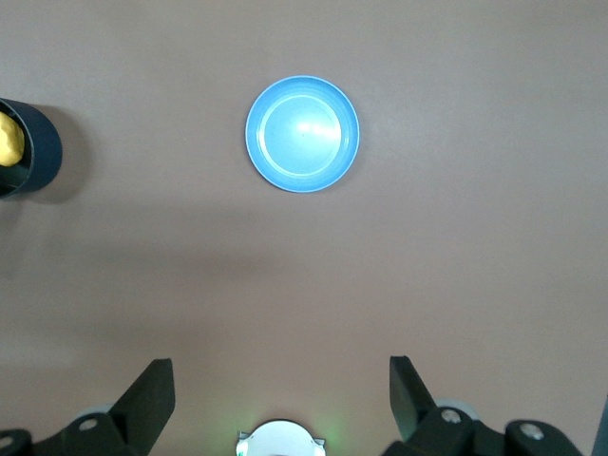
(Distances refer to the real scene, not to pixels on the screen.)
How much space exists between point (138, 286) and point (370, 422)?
55.7 centimetres

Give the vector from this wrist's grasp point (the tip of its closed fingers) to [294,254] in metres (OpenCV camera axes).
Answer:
(-0.011, -0.013, 0.541)

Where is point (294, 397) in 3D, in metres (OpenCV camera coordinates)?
(-0.025, 0.351, 0.764)

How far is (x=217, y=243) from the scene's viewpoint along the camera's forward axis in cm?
69.8

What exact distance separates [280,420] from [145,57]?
2.464 feet

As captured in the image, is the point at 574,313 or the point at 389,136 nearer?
the point at 389,136

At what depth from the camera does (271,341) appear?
739 millimetres

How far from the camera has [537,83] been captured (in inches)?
25.66

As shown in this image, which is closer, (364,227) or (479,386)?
(364,227)

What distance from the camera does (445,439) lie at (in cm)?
9.4

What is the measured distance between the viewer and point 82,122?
0.651 meters

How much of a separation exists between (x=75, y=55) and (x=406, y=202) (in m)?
0.640

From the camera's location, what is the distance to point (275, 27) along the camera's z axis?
0.627 metres

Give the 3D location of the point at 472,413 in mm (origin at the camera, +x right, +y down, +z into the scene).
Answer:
(355, 394, 778)

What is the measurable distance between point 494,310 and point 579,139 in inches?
14.07

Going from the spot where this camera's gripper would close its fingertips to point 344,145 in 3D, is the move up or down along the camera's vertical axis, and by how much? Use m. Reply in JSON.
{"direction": "up", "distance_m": 0.209}

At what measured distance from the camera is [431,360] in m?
0.753

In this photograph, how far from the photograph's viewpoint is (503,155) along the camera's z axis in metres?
0.676

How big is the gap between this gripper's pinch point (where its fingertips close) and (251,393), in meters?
0.668

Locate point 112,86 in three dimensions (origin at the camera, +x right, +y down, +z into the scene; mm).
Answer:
(-340, -251, 640)

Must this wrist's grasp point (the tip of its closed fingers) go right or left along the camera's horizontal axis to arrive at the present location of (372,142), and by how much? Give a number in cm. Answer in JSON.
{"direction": "right", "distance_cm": 13.2}

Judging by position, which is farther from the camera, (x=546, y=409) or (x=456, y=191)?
(x=546, y=409)

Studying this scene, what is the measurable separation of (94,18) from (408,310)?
2.542ft

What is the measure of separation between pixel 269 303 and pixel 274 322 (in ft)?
0.135

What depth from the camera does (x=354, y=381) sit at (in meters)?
0.759
